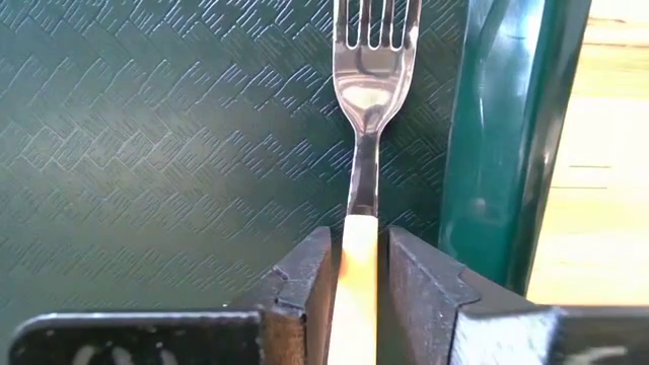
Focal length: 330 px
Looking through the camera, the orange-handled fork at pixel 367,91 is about 0.10 metres away.
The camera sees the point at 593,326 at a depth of 0.03 metres.
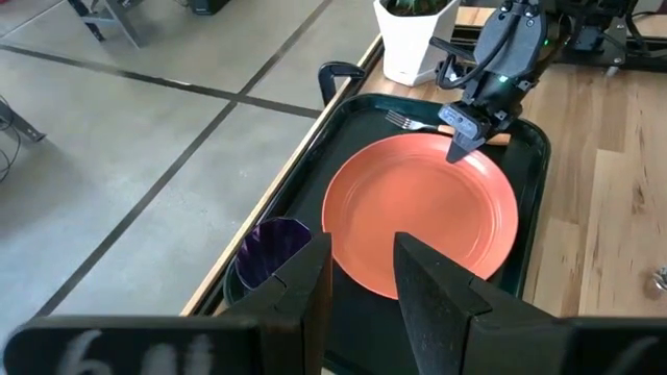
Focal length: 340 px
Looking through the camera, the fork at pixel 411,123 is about 0.60 metres away.
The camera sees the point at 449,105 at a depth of 0.39 metres.
